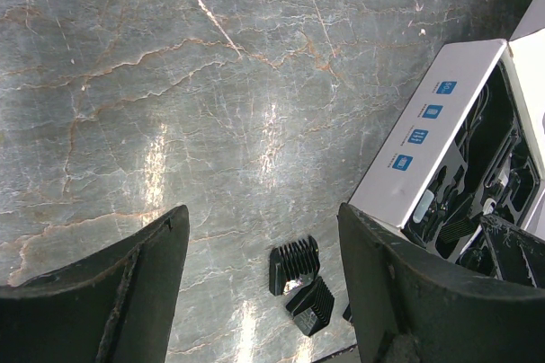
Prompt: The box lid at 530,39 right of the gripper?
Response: Yes.

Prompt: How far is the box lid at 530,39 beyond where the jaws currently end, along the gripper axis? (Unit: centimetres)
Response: About 23.4 cm.

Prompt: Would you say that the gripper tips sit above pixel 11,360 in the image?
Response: Yes.

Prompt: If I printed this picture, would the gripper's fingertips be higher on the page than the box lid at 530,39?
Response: No.

